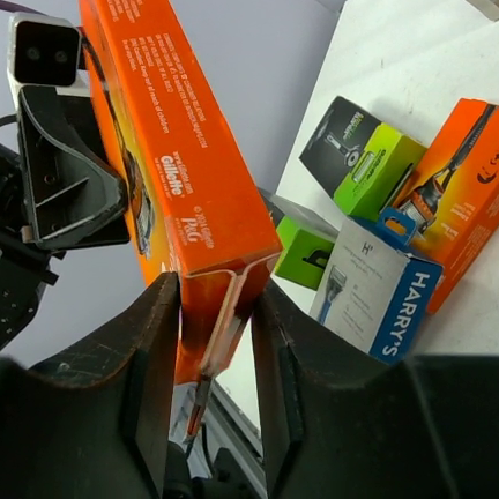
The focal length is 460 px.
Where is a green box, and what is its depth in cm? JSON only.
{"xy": [370, 187], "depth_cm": 44.6}
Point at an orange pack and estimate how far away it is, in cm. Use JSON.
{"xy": [488, 151], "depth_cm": 36.3}
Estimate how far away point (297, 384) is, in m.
0.060
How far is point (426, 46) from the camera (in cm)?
54.0
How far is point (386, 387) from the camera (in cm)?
3.4
